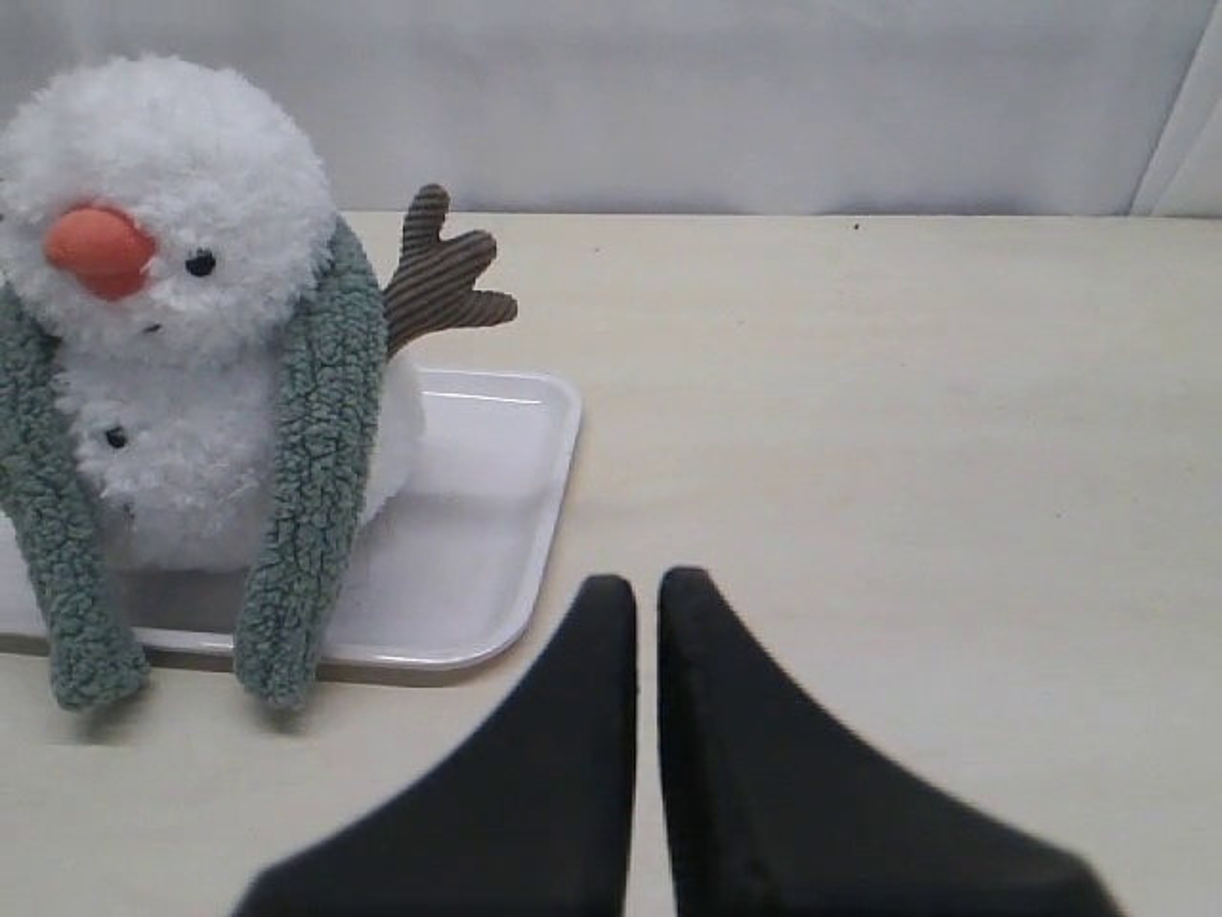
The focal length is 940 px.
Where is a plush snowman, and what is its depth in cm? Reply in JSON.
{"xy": [184, 213], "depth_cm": 28.4}
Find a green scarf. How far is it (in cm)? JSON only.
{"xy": [314, 459], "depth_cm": 30.6}
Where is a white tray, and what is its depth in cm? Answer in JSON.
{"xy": [478, 535], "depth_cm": 40.2}
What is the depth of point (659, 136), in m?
0.675
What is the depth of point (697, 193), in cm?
69.8
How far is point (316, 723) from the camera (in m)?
0.324
